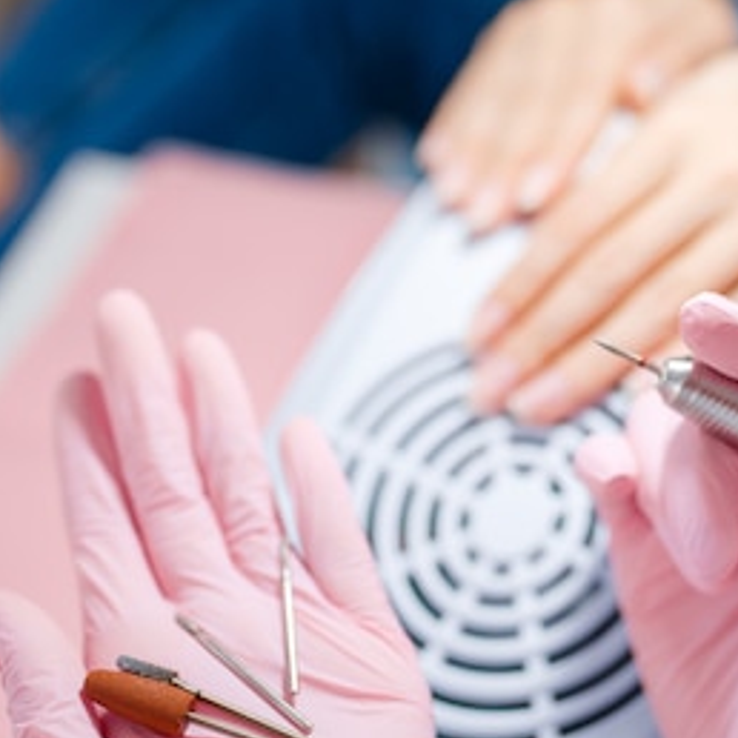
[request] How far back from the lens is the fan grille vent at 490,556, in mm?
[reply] 568 mm
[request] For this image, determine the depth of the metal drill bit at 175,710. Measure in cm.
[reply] 52.1 cm
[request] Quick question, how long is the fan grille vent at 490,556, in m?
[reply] 0.095 m
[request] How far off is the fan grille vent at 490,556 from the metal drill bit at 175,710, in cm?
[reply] 8.8 cm
